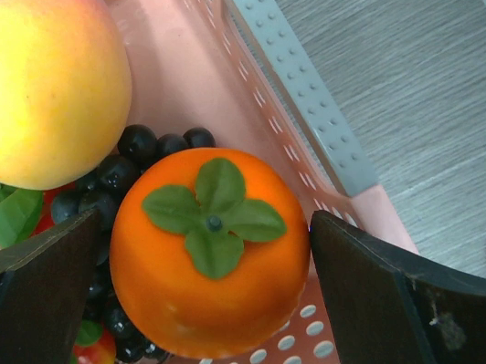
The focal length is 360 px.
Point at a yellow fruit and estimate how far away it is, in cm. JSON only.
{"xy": [26, 72], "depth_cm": 12.1}
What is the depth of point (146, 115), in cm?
20.1
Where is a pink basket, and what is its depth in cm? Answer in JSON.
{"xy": [178, 4], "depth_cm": 19.5}
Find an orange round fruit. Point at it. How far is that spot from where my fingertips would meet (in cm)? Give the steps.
Where the fingertips would meet: at (203, 217), depth ≈ 14.9 cm
Orange round fruit: at (198, 316), depth ≈ 11.5 cm
Forward = object depth - fingertip depth = 11.5 - 14.9 = -3.4 cm
Right of the fingertips ≈ -0.1 cm
Down from the fingertips ≈ 2.8 cm
Straight-line distance = √(forward² + right² + down²) = √((-3.4)² + (-0.1)² + 2.8²) = 4.4 cm
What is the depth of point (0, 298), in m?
0.079
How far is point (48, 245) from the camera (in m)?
0.104
